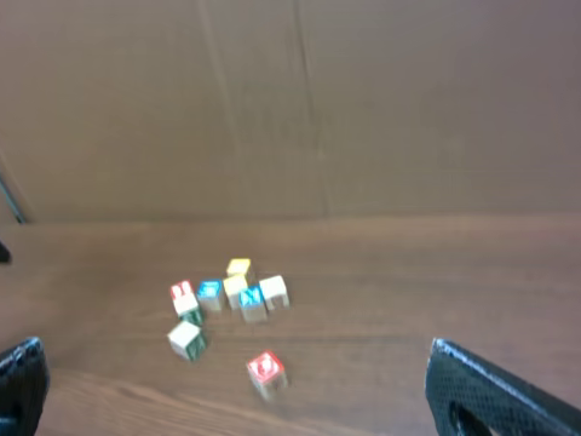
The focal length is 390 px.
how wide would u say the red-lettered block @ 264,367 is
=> 3.5 cm
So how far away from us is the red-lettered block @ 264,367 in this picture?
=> 41.5 cm
